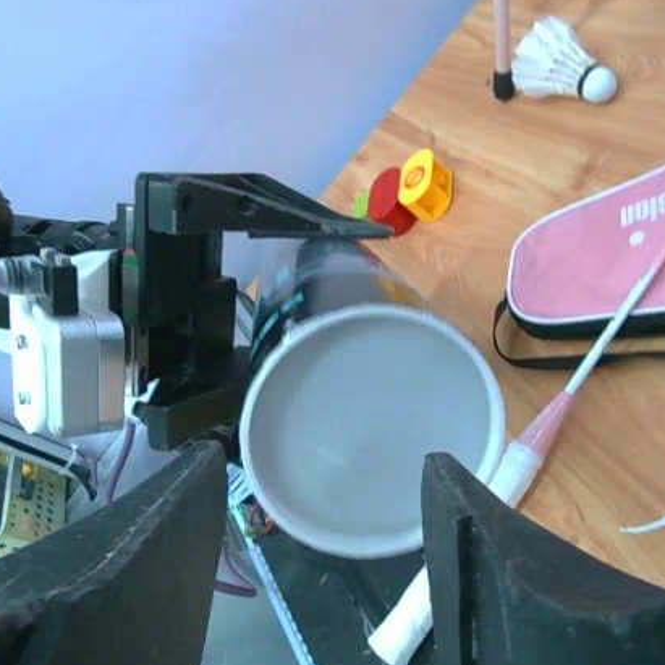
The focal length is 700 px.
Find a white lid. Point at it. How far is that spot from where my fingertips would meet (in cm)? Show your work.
Where the fingertips would meet: at (321, 459), depth ≈ 14.9 cm
White lid: at (372, 395), depth ≈ 17.1 cm
Forward = object depth - fingertip depth = 17.1 - 14.9 = 2.2 cm
Right of the fingertips ≈ 1.2 cm
Down from the fingertips ≈ -1.3 cm
Straight-line distance = sqrt(forward^2 + right^2 + down^2) = sqrt(2.2^2 + 1.2^2 + (-1.3)^2) = 2.8 cm
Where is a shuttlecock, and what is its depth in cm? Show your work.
Position in the image: (559, 70)
Edges: (525, 39), (587, 100)
Size in the image = sqrt((587 - 525)^2 + (100 - 39)^2) = 87 px
True size ≈ 7.3 cm
Distance from the camera = focal length * true size / size in the image = 700 * 7.3 / 87 = 58.7 cm
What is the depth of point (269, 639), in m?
0.547
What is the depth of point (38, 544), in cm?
9.1
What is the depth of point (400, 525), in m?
0.174
